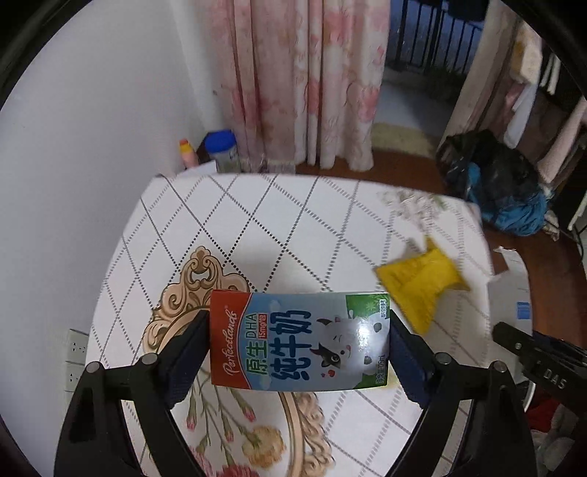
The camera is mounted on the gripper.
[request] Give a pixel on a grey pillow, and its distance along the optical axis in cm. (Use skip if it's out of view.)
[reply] skip
